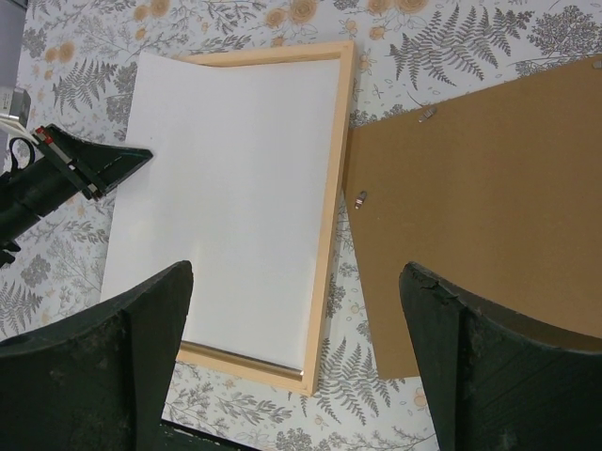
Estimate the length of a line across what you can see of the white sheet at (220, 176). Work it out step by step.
Real size: about 39.8 cm
Edge pixels: (200, 343), (234, 68)
Apparent size = sqrt((234 - 200)^2 + (343 - 68)^2) = 277 px
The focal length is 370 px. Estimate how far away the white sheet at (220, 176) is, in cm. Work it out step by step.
Distance from the camera = focal length * real size / apparent size = 370 * 39.8 / 277 = 53.2 cm
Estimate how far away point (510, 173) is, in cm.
39.7
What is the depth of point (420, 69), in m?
0.443
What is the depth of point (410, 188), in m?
0.433
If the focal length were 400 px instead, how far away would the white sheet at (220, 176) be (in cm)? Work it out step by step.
Distance from the camera = focal length * real size / apparent size = 400 * 39.8 / 277 = 57.5 cm
